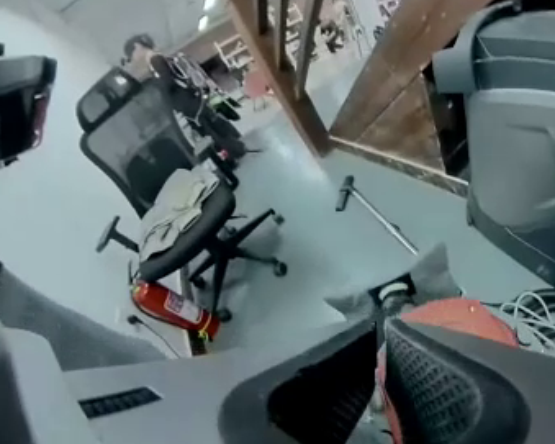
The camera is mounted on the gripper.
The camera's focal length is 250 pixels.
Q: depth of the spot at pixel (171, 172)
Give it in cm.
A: 136.8 centimetres
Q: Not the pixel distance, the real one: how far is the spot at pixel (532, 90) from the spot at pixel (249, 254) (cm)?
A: 130.5 centimetres
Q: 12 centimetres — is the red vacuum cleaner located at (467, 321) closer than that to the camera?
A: No
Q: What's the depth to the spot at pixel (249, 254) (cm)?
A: 133.9 centimetres
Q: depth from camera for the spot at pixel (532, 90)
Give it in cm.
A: 22.3 centimetres
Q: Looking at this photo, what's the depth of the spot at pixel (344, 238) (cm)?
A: 116.2 centimetres
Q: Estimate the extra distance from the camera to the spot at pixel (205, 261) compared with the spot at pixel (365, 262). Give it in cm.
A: 53.1 centimetres
